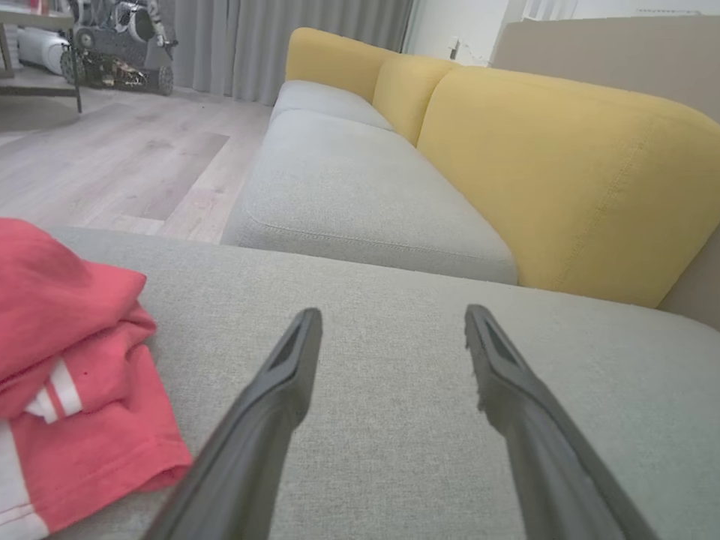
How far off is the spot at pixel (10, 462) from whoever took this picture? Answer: 17 cm
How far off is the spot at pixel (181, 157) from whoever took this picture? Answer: 175 cm
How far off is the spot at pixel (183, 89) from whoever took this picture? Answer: 321 cm
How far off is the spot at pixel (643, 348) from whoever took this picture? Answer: 42 cm
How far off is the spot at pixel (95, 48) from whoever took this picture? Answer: 254 cm
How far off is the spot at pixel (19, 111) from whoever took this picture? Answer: 183 cm
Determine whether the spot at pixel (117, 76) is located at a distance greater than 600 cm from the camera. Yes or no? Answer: No
